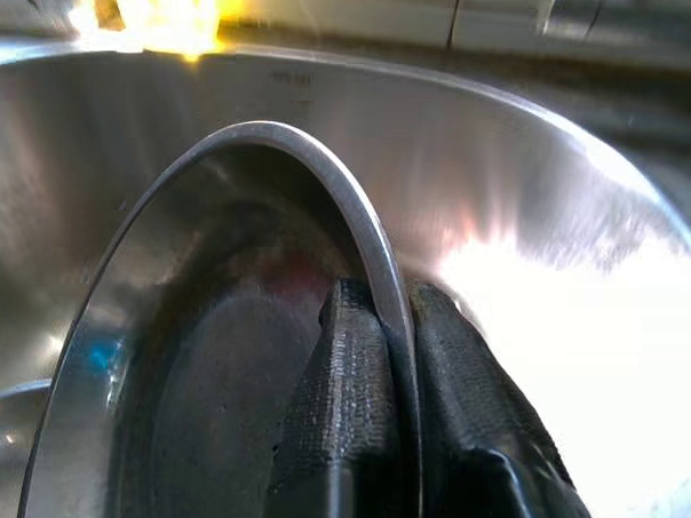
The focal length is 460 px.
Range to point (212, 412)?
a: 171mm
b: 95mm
a

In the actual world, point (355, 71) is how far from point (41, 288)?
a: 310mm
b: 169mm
a

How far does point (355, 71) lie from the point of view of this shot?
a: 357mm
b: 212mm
a

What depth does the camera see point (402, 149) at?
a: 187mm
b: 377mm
b

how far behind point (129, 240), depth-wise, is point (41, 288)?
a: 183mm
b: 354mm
a

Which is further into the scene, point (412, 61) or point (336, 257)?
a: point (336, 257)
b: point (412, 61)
b

